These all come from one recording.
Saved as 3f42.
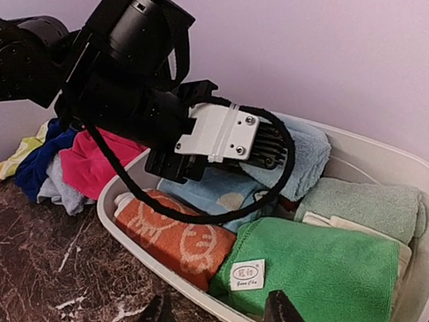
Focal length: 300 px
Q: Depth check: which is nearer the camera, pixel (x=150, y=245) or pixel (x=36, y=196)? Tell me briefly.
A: Pixel (x=150, y=245).
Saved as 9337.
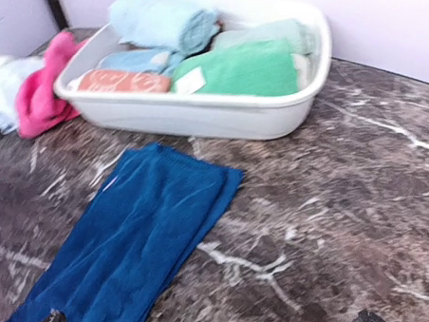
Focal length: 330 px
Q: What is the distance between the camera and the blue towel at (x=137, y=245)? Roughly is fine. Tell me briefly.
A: The camera is 0.30 m from the blue towel at (x=137, y=245).
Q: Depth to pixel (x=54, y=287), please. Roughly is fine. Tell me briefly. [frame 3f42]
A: Roughly 0.32 m from the viewpoint.
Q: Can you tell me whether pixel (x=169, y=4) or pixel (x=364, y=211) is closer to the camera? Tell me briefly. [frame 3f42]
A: Pixel (x=169, y=4) is in front.
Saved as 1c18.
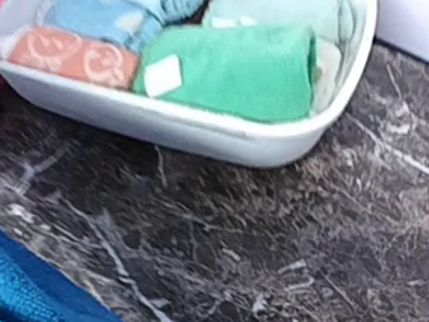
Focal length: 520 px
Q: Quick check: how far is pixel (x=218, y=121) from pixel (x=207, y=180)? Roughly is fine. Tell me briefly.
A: 0.08 m or so.
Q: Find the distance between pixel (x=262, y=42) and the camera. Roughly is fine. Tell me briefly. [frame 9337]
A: Pixel (x=262, y=42) sits about 0.36 m away.
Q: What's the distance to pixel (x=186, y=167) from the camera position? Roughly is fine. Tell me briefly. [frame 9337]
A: Roughly 0.36 m from the viewpoint.
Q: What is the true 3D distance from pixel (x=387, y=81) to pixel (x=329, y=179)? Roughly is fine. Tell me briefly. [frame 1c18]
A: Estimated: 0.15 m.
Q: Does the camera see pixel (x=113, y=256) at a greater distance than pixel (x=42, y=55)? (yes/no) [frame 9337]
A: No.
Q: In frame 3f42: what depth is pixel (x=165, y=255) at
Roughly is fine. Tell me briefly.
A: I'd estimate 0.28 m.
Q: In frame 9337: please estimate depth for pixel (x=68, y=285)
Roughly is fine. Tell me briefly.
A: Roughly 0.28 m.
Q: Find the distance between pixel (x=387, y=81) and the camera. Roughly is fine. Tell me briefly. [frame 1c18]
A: I'd estimate 0.52 m.
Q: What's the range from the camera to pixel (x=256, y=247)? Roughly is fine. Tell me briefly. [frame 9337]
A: It's 0.30 m away.
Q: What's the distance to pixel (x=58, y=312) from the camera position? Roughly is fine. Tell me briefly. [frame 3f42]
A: 0.29 m from the camera.
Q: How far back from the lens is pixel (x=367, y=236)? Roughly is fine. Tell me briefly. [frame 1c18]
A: Around 0.41 m.
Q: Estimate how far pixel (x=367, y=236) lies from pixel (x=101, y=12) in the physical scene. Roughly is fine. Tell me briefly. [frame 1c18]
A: Around 0.33 m.
